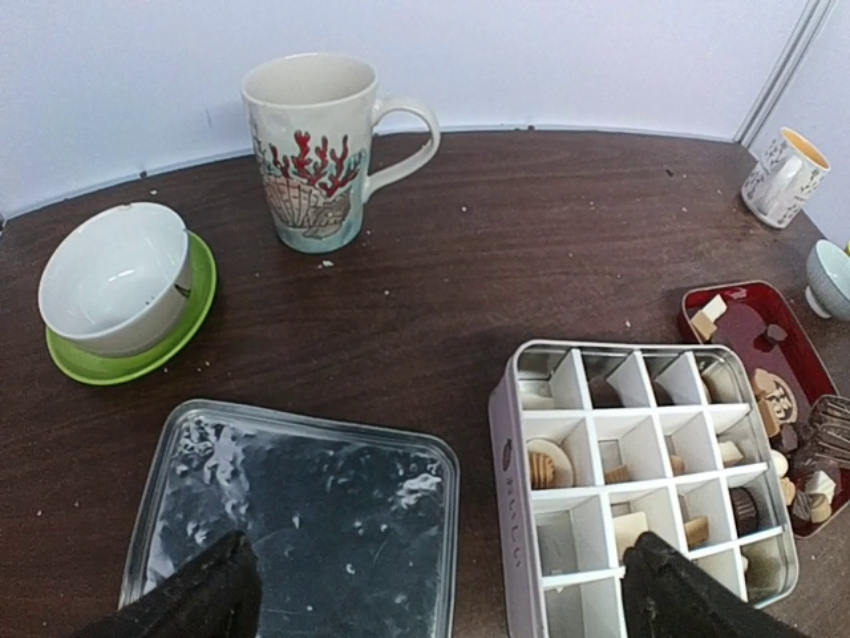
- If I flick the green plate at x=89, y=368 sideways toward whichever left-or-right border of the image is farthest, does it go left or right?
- Right
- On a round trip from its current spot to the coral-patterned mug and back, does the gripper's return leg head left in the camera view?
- No
